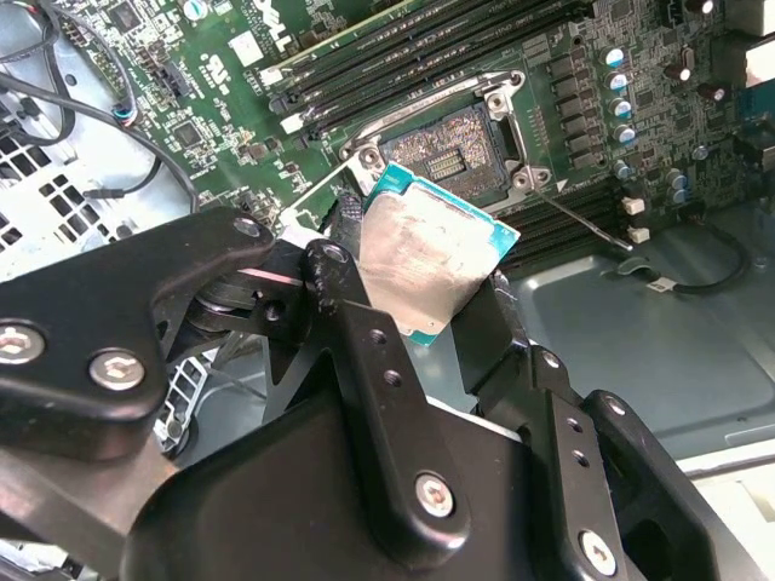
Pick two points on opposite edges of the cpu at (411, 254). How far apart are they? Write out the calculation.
Real size: about 4.0 cm
Edge pixels: (361, 226), (474, 290)
Apparent size = sqrt((474 - 361)^2 + (290 - 226)^2) = 130 px
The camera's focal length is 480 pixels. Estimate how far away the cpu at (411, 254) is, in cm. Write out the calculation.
Depth = focal length * real size / apparent size = 480 * 4.0 / 130 = 14.8 cm
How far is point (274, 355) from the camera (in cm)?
11.3
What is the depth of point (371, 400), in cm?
7.3
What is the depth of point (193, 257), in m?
0.087
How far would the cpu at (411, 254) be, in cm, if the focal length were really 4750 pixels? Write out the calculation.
Depth = focal length * real size / apparent size = 4750 * 4.0 / 130 = 146.2 cm
